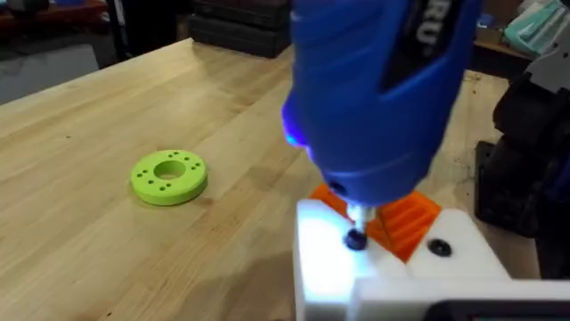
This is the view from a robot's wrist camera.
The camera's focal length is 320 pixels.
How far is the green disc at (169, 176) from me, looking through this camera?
approx. 41.4 cm
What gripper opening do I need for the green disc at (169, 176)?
approx. 8.6 cm
